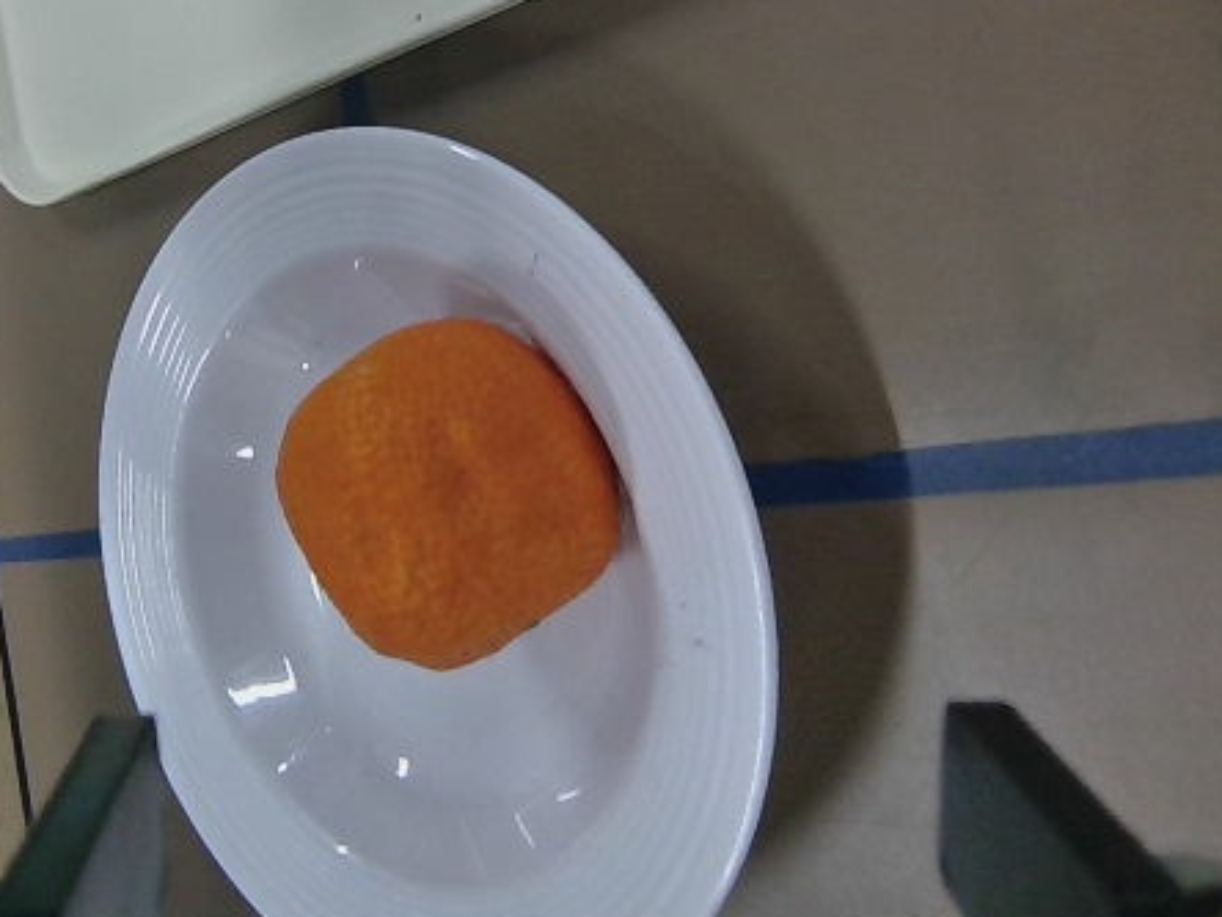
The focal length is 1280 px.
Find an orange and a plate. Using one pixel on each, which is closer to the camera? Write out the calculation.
Orange: pixel (447, 469), depth ≈ 25.9 cm
Plate: pixel (568, 783), depth ≈ 30.2 cm
Compare the depths: 25.9 < 30.2
Closer: orange
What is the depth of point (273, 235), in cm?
33.9
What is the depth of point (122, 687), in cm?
44.5
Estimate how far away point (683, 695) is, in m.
0.262
